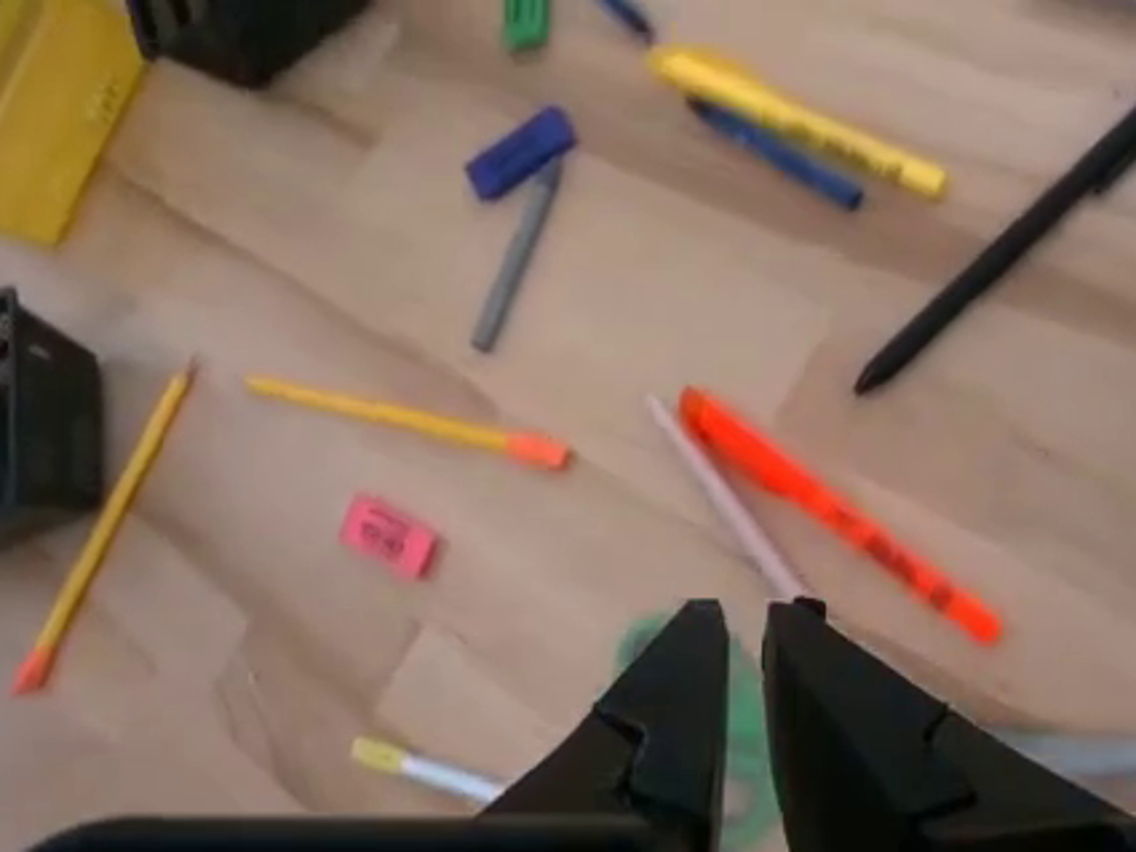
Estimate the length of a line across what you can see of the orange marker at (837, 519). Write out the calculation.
Actual span ≈ 13.8 cm
Edge pixels: (681, 399), (995, 640)
Span in the image = √((995 - 681)² + (640 - 399)²) = 396 px
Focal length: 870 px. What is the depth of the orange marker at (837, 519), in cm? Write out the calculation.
Distance = focal length × actual span / span in the image = 870 × 13.8 / 396 = 30.3 cm
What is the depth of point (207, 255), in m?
0.441
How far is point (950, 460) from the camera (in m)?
0.293
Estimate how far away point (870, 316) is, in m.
0.313
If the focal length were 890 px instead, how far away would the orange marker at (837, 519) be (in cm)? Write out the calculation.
Distance = focal length × actual span / span in the image = 890 × 13.8 / 396 = 31.0 cm
